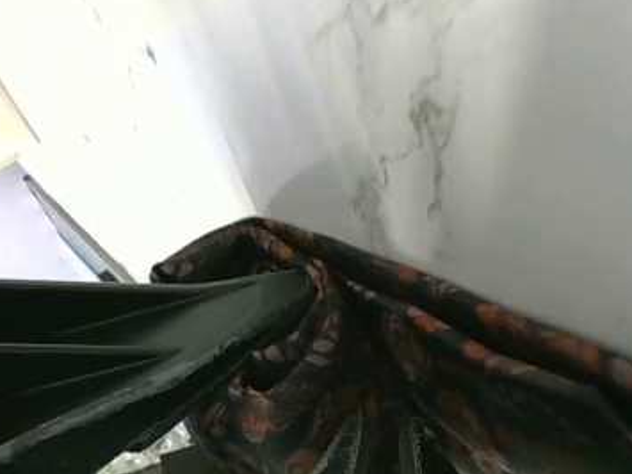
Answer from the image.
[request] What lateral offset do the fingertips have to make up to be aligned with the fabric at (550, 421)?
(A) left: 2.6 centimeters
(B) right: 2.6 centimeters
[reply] (B) right: 2.6 centimeters
